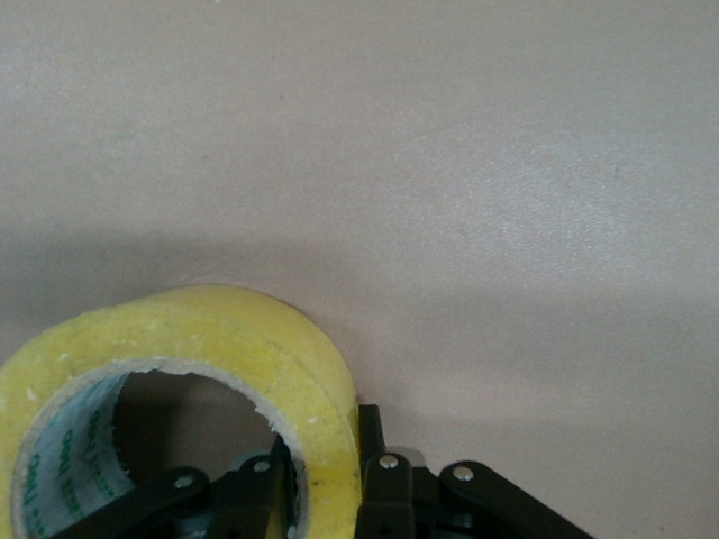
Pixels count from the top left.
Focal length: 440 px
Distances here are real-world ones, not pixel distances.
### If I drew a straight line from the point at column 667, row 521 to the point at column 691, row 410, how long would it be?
1.8 in.

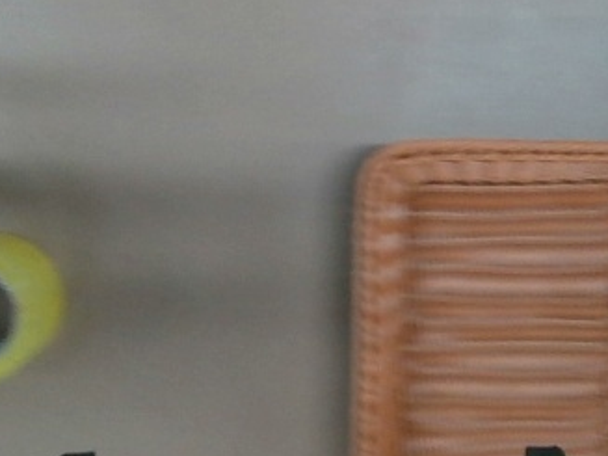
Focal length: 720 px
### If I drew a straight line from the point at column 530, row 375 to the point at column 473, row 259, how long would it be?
4.2 in.

